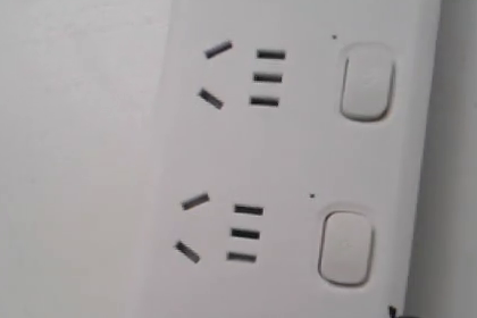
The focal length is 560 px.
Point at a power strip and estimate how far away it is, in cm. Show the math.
Position in the image: (294, 98)
Edges: (156, 188), (412, 221)
Size in pixels = sqrt((412 - 156)^2 + (221 - 188)^2) = 258 px
Real size: about 6.4 cm
Depth = focal length * real size / size in pixels = 560 * 6.4 / 258 = 13.9 cm
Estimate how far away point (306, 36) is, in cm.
14.3
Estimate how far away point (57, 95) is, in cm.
19.0
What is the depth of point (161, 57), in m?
0.184
